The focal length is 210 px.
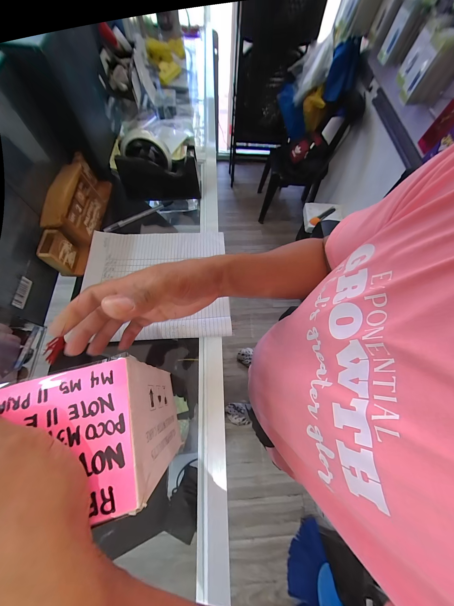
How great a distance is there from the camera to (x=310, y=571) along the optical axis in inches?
37.76

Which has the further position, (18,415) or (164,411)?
(164,411)

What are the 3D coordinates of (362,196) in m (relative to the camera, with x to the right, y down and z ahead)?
(0.877, -0.689, 1.351)

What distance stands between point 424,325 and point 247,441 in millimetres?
1281

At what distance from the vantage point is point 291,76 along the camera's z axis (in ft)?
4.355

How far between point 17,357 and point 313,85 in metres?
2.096

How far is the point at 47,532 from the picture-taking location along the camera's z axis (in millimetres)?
96

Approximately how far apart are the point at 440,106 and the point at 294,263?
109.7 cm

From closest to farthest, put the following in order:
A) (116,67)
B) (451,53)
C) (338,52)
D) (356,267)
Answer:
1. (356,267)
2. (116,67)
3. (451,53)
4. (338,52)

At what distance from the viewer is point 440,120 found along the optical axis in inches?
30.67

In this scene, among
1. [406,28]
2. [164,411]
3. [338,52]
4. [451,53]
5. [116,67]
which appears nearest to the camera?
[164,411]

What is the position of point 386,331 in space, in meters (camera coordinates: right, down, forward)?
(0.124, 0.022, 0.163)

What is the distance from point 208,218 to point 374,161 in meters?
1.359

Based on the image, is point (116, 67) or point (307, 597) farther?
point (307, 597)

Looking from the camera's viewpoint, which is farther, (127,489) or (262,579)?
(262,579)

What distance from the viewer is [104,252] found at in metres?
0.383

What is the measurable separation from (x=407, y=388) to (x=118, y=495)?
20.3 centimetres

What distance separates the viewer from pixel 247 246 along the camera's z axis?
5.695 feet

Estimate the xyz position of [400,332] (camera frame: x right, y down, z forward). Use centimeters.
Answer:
(12.7, 2.2, 15.4)

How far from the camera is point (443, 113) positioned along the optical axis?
0.787 metres

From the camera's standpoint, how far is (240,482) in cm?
111.5

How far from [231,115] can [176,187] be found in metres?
1.292

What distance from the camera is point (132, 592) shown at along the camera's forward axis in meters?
0.116
